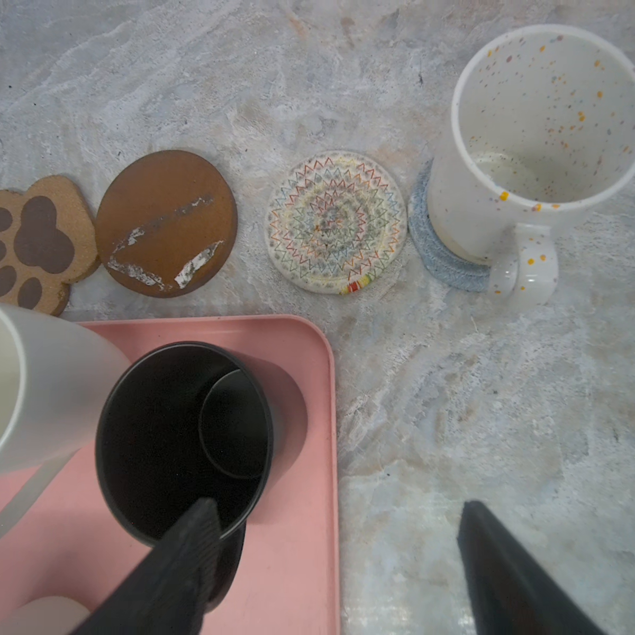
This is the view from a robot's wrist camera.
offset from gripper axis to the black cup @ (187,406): left: 10.2 centimeters; down: 6.2 centimeters
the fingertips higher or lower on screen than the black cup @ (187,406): lower
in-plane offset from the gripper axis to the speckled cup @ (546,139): right: 12.9 centimeters; up: 8.1 centimeters
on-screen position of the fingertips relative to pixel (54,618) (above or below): above
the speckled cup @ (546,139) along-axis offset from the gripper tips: 19.0 centimeters
